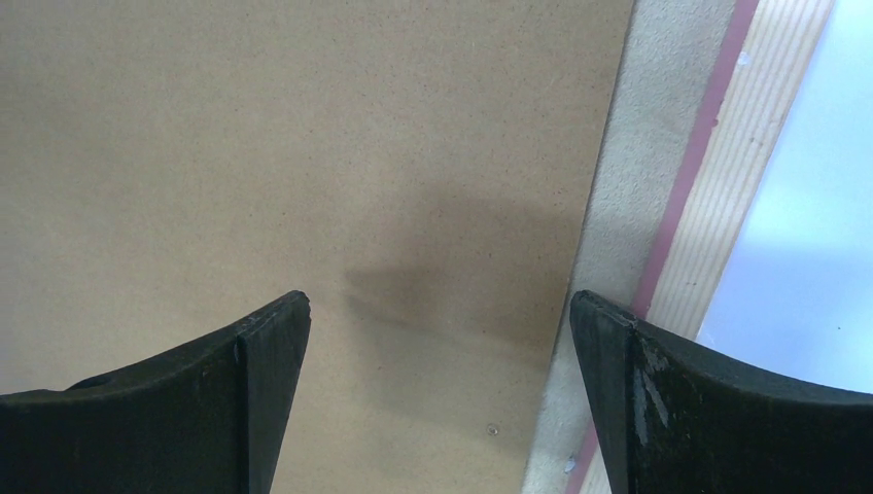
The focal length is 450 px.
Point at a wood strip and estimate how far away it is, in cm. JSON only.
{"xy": [790, 35], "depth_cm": 11.7}
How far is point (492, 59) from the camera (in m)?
0.139
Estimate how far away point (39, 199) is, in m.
0.206
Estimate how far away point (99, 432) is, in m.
0.059
